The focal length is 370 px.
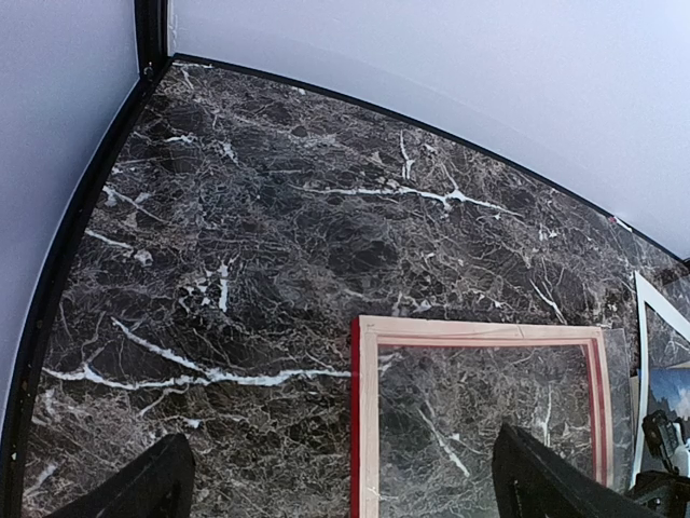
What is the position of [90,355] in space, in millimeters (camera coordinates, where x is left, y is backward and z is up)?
(185, -231, -71)

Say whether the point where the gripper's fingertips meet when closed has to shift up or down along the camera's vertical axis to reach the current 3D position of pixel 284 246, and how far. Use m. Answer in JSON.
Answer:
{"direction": "up", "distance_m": 0.066}

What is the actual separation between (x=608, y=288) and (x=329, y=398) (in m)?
0.450

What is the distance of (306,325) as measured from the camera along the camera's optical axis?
294 millimetres

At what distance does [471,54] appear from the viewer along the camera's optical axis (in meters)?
0.354

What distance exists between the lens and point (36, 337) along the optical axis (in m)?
0.255

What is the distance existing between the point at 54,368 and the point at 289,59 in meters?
0.397

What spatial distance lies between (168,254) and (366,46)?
30.2 cm

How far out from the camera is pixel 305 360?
283 mm

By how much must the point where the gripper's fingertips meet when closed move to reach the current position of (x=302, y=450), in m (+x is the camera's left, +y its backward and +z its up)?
(0.028, -0.162, -0.089)

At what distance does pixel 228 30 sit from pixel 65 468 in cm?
45.4

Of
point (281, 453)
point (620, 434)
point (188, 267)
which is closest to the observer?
point (281, 453)

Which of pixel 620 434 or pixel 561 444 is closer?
pixel 561 444

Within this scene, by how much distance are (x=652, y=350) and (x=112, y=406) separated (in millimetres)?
721

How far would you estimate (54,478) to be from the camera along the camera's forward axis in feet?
0.606

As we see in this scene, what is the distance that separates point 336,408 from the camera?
0.275m

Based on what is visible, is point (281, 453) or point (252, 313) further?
point (252, 313)

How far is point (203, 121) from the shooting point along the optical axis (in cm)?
33.6

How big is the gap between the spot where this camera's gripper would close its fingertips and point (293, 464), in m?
0.188

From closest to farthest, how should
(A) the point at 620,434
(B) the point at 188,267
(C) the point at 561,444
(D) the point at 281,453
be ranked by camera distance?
1. (D) the point at 281,453
2. (B) the point at 188,267
3. (C) the point at 561,444
4. (A) the point at 620,434

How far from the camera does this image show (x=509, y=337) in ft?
1.072

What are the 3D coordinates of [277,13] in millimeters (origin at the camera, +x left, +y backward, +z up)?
(63, -336, 266)

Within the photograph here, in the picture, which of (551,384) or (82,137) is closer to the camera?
(82,137)

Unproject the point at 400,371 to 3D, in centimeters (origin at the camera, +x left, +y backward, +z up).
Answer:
(-5.5, -30.3, -9.4)

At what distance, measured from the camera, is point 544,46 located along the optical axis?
1.052 ft

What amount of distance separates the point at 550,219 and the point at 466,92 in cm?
20.7

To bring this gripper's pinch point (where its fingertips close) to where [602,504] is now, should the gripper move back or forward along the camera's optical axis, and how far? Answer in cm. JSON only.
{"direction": "back", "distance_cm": 4.5}
